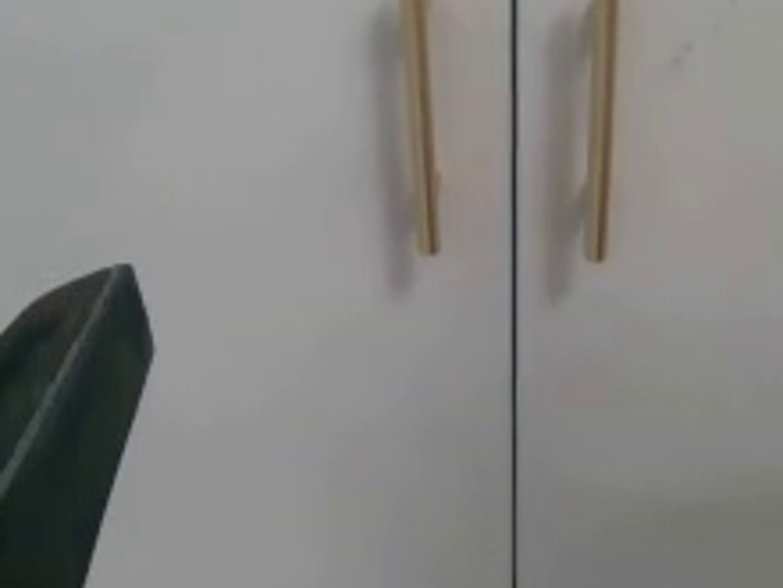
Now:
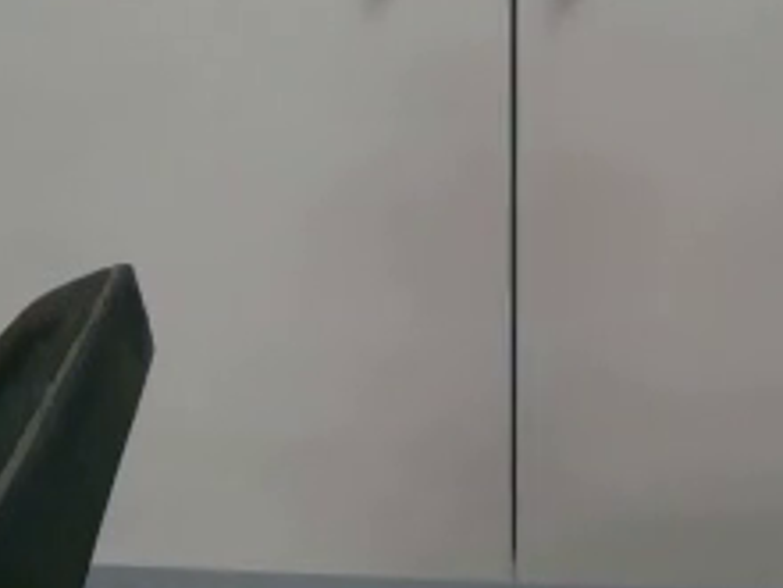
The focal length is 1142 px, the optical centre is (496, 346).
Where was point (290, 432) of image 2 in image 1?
out of view
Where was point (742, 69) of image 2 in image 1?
[706, 342]
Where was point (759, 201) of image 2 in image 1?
[723, 436]
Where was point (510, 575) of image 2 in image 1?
out of view
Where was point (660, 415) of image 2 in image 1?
out of view
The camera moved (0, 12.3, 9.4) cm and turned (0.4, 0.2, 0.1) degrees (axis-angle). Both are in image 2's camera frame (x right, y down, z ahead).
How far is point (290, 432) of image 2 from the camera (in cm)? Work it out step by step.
In image 1: out of view, so can't triangulate
Depth ≈ 64.8 cm
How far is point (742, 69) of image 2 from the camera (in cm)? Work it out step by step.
In image 1: (706, 342)
Lens distortion: small
With the camera's turn undone = (706, 342) rotated by (-0.4, -0.2, -0.1) degrees = (702, 350)
Shift in y = 350 - 69 = 281 px
Pixels from centre = 350 - 346 = 4 px
Depth = (focal length · move down - pixels from centre · move ahead) / shift = (1142 · 12.3 - 4 · 9.4) / 281 = (14046.6 - 37.6) / 281 = 14009 / 281 = 49.9 cm
